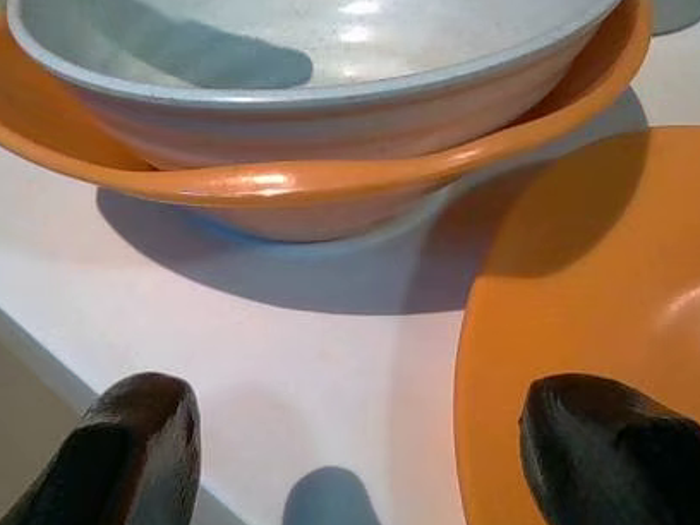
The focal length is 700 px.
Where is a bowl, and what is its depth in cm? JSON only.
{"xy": [217, 52], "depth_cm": 24.2}
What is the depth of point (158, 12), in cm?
23.3
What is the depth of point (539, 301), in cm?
17.0
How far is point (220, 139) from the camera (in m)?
0.14
